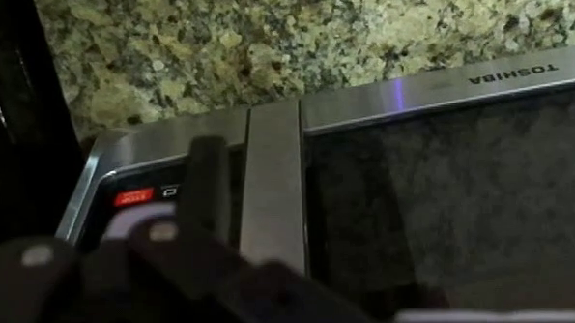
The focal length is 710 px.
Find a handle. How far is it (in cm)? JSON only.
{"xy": [275, 177], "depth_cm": 29.7}
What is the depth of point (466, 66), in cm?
42.2
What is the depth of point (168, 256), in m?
0.11
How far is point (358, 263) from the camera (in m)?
0.30
